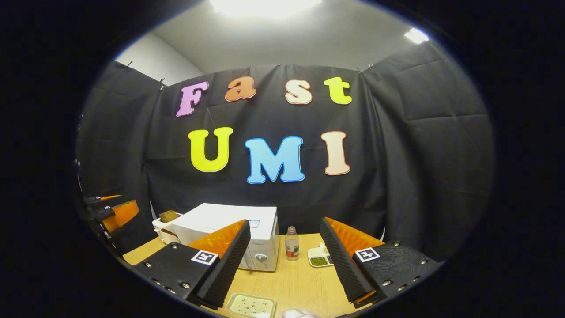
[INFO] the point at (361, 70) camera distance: 89.7 cm.
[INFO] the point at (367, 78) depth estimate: 79.1 cm.
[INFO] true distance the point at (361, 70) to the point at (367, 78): 24.3 cm.
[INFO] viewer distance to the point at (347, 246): 8.0 cm.
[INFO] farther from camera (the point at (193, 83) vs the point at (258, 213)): The point at (193, 83).
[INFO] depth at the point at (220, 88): 82.0 cm.
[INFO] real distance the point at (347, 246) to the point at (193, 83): 133.2 cm.
